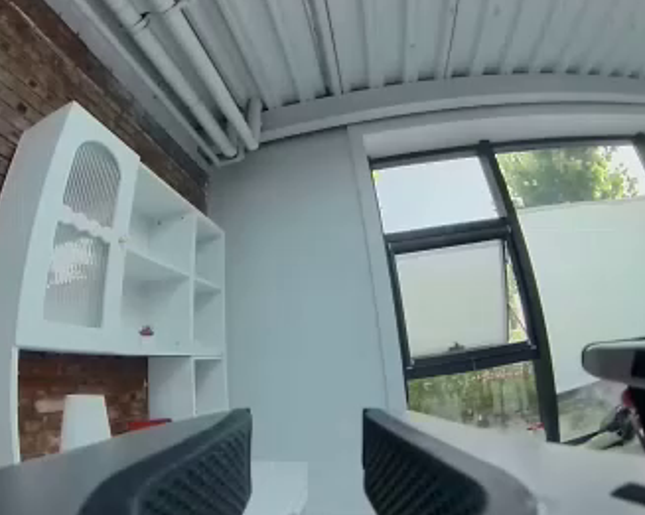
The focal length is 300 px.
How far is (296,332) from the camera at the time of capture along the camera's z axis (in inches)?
66.04

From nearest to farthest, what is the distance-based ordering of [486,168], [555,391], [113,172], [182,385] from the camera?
[113,172] < [182,385] < [555,391] < [486,168]

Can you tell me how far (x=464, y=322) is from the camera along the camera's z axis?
2042 millimetres

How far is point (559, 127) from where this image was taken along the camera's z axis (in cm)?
201.9

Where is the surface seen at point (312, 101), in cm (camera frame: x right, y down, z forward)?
(-6.5, -115.3, 205.6)

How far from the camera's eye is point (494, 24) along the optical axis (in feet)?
4.992

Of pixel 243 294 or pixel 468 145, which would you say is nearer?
pixel 243 294

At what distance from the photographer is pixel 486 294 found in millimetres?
2060

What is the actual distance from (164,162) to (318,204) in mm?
993

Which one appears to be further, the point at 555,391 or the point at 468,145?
the point at 468,145

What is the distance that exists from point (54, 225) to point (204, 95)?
4.735 ft

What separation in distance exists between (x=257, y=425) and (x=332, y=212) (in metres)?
1.366

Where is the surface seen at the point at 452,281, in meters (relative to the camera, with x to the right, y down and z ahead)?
(0.962, 0.173, 2.112)

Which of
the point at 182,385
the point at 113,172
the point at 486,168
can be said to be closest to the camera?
the point at 113,172

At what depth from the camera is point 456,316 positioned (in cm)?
205.9

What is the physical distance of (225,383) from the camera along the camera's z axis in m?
1.346

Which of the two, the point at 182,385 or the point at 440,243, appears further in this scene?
the point at 440,243

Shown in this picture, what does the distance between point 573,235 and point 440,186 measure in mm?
1135

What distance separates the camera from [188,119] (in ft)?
5.253

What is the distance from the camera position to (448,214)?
215.8 centimetres

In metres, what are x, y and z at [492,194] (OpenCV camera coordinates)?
(1.320, -0.491, 2.138)

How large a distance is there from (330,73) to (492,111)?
1223 mm

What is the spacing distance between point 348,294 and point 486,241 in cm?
117.6
